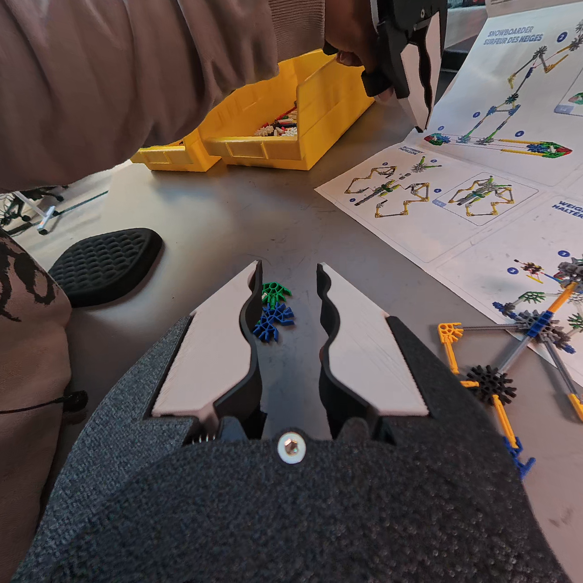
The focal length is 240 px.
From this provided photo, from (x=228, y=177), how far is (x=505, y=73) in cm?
37.7

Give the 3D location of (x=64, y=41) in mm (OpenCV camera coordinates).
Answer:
(-177, -195, 191)

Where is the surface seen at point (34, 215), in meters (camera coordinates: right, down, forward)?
(-2.868, -0.848, 2.726)

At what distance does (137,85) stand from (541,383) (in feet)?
1.284

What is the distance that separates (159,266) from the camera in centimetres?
31.4

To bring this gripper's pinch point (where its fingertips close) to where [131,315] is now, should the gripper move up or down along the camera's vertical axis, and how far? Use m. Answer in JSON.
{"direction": "down", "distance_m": 0.041}

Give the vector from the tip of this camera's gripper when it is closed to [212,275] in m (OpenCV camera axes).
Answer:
(-0.089, -0.004, 0.123)

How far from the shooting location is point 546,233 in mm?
197

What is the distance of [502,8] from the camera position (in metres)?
0.263

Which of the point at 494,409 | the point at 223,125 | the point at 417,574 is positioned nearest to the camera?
the point at 417,574

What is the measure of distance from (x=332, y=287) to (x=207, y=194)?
0.364m

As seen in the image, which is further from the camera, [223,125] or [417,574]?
[223,125]

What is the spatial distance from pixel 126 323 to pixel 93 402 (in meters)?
0.080

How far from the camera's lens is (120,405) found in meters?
0.064

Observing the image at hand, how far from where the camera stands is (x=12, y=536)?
0.157 m

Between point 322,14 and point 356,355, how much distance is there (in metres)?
0.334

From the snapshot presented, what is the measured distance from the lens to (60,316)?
26.5 centimetres

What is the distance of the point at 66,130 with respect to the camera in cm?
22.4

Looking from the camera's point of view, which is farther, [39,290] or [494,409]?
[39,290]

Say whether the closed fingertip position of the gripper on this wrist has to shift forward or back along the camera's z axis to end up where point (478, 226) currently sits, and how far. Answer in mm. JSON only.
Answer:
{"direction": "forward", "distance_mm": 66}

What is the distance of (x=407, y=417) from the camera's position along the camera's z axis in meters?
0.062

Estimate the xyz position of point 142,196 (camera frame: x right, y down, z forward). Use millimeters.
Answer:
(-286, -183, 470)

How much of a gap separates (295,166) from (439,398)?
365 mm

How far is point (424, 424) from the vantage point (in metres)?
0.060

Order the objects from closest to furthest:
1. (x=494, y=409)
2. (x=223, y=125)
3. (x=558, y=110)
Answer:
(x=494, y=409)
(x=558, y=110)
(x=223, y=125)

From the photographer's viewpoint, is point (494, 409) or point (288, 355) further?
point (288, 355)

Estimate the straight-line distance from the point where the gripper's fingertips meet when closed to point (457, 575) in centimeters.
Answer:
13.1
